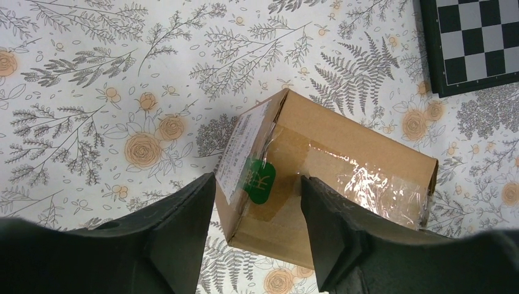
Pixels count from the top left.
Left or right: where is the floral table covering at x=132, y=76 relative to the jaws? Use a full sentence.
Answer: To reach the floral table covering at x=132, y=76, the hand has to go left.
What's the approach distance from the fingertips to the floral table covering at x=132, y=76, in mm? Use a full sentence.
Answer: Along the gripper's pointing direction, the floral table covering at x=132, y=76 lies ahead of the fingertips by 168 millimeters.
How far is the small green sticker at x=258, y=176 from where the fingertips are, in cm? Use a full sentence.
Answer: From the fingertips, the distance to the small green sticker at x=258, y=176 comes to 0.5 centimeters.
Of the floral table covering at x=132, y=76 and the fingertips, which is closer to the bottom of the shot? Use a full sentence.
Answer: The fingertips are nearer the bottom of the shot than the floral table covering at x=132, y=76.
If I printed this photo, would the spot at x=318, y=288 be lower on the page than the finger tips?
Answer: Yes.
